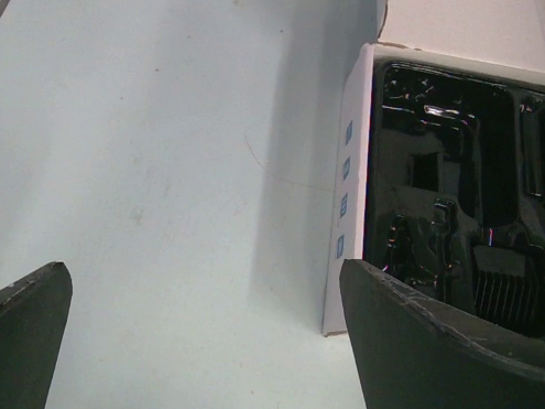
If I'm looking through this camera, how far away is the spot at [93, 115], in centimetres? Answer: 36.3 cm
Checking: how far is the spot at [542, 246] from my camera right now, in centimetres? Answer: 33.8 cm
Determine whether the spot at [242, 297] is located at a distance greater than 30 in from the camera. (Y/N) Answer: N
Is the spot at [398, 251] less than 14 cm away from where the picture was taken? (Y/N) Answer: N
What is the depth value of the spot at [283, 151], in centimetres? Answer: 38.3 cm
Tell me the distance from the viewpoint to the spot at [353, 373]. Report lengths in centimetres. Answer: 33.7 cm
